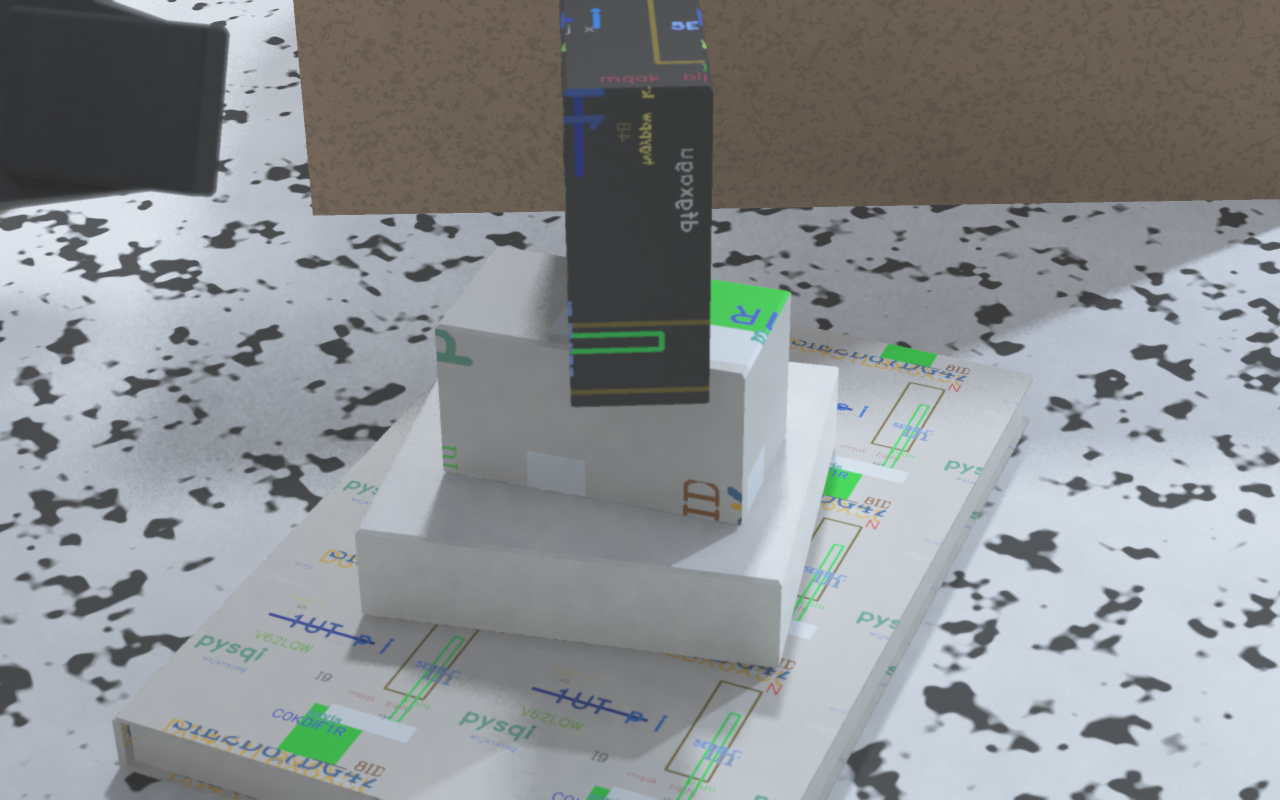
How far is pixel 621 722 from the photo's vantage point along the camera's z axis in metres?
0.456

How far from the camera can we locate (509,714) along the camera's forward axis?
45.8cm

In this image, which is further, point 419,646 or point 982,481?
point 982,481

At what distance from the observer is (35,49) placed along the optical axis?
11.30 inches

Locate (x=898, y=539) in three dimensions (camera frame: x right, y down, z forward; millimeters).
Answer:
(57, 31, 507)

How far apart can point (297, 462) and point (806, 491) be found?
138 millimetres

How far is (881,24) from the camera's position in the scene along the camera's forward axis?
2.088ft

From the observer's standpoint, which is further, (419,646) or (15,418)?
(15,418)

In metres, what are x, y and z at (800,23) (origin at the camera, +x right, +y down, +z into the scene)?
(0.044, -0.103, 0.635)

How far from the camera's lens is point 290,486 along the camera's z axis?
0.549 meters

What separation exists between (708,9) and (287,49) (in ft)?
0.611

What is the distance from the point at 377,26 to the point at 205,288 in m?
0.086

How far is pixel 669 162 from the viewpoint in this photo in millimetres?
415

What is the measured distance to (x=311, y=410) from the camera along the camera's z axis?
57.7 cm

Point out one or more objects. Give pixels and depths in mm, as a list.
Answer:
- box (637, 201): 419 mm

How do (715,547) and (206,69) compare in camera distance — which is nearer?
(206,69)

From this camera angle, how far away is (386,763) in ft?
1.465

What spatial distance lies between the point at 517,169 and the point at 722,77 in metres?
0.064
